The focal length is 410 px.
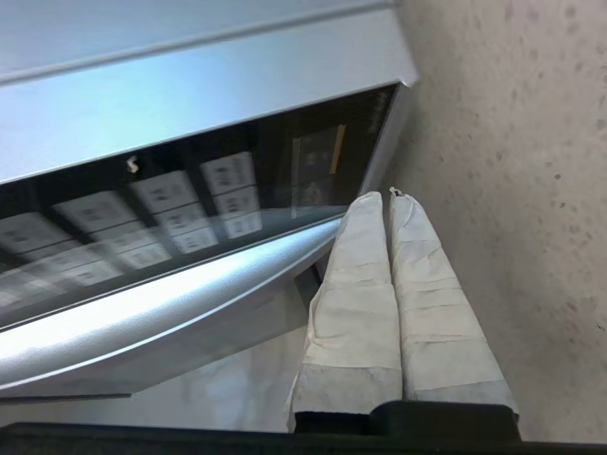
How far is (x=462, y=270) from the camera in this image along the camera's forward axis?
211mm

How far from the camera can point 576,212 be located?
0.420 feet

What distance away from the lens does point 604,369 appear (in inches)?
5.37

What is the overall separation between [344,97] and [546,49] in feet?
0.212

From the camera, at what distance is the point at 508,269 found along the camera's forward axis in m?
0.172

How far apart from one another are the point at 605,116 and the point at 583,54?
0.74 inches

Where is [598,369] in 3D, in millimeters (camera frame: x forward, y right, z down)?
(139, 109, 52)

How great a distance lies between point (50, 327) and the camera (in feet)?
0.640

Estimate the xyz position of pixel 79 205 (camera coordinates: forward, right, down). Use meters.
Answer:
(0.132, -0.068, -0.007)

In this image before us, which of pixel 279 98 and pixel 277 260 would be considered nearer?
pixel 279 98

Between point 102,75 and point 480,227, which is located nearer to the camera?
point 102,75

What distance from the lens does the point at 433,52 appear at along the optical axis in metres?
0.176

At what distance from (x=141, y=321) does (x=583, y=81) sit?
0.201m

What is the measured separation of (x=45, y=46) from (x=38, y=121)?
0.023 metres

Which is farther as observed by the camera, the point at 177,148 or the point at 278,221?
the point at 278,221

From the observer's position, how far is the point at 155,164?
12.6 centimetres

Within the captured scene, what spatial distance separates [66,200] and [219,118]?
2.04 inches

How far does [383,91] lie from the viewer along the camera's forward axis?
0.438 ft

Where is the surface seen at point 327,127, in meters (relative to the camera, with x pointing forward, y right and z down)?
(0.141, 0.009, -0.034)

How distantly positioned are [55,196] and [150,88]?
42mm

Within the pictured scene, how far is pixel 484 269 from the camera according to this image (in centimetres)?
19.0
